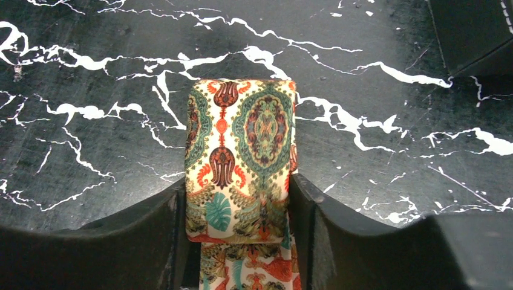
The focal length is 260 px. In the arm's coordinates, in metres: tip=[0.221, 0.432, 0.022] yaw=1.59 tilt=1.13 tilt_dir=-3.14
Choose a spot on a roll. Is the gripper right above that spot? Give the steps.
Roll: pixel (242, 159)
Where the gripper would land: (243, 178)
Error right in the image ≈ 0.000 m
Error up in the image ≈ 0.004 m
Image right, in the arm's axes = (cos(yaw), sin(yaw)) = (cos(1.59), sin(1.59)) = (-0.019, 1.000)
Image up, in the arm's axes = (-sin(yaw), cos(yaw)) = (-1.000, -0.019)
Move = error right × image right + error up × image up = 0.000 × (-0.019, 1.000) + 0.004 × (-1.000, -0.019) = (-0.004, 0.000) m
Target = tip + move = (0.221, 0.432) + (-0.004, 0.000) = (0.217, 0.432) m
Distance to move = √((-0.004)² + 0.000²) = 0.004 m
Lined up (within 0.02 m)? 0.004 < 0.02, so yes
